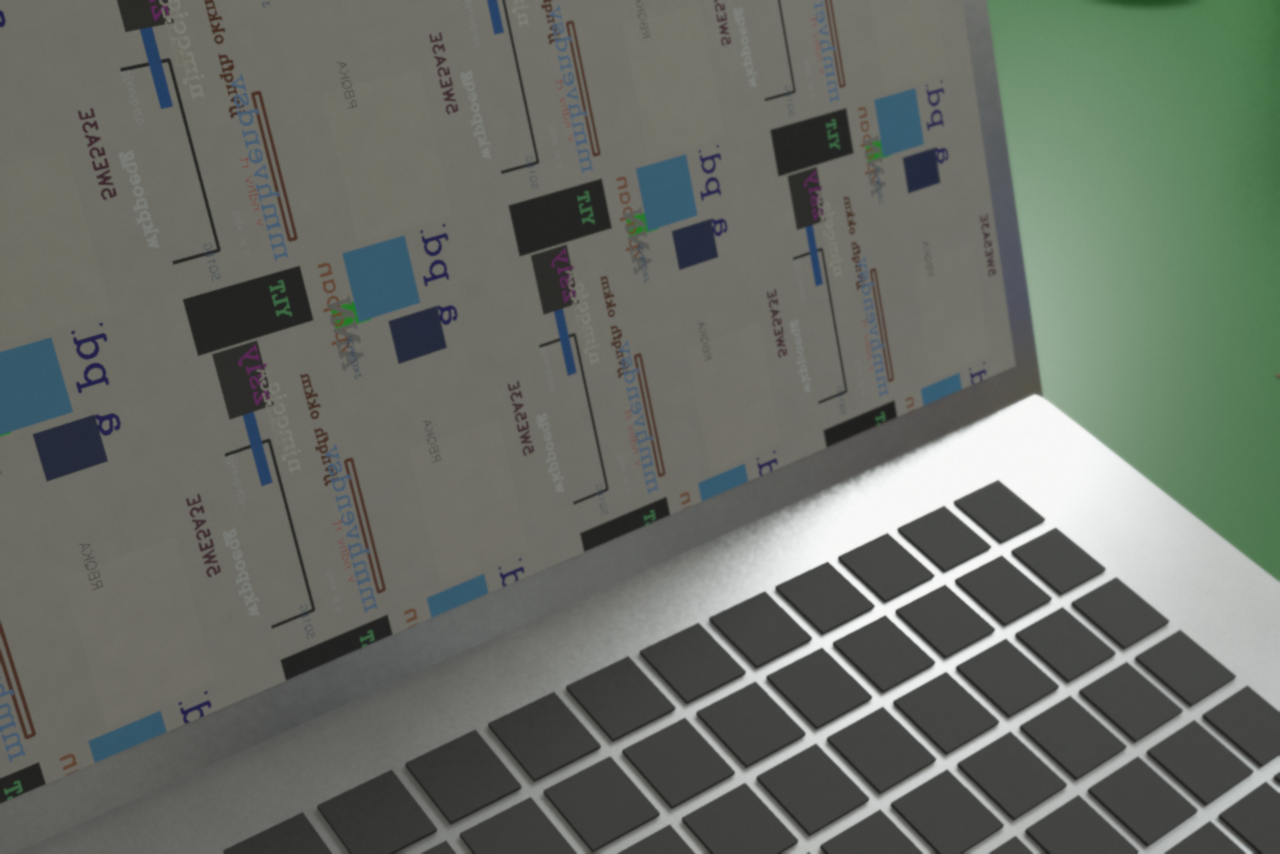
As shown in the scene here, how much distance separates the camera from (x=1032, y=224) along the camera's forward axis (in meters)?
0.540

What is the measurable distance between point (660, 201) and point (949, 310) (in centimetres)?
9.3

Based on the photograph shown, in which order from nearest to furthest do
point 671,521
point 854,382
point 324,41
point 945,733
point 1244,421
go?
1. point 324,41
2. point 945,733
3. point 671,521
4. point 854,382
5. point 1244,421

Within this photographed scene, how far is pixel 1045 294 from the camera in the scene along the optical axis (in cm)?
51.1

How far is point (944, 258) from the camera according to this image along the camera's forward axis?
42.7cm

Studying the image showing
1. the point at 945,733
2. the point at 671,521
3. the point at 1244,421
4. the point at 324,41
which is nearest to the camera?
the point at 324,41

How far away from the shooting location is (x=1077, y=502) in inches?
16.60

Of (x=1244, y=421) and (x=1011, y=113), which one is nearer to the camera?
(x=1244, y=421)

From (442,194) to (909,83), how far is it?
131 mm

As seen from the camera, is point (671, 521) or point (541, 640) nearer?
point (541, 640)

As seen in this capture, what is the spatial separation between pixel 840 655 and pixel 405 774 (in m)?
0.098

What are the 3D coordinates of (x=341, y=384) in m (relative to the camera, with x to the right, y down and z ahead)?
(-0.057, -0.008, 0.334)

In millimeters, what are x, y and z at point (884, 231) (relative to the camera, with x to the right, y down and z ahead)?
(58, -47, 415)

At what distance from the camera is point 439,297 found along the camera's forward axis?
13.59 inches

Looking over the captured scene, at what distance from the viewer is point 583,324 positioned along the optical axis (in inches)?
14.41

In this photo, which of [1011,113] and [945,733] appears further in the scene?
[1011,113]

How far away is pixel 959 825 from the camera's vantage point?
1.115 ft

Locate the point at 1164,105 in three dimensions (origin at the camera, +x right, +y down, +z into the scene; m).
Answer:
(0.185, -0.113, 0.614)

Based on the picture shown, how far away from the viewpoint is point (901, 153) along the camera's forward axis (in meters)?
0.415

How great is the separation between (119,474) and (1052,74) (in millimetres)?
414

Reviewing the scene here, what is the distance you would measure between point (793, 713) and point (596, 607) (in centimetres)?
4.8

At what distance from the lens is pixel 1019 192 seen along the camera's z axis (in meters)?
0.554

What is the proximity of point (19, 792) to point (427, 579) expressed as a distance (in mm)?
86
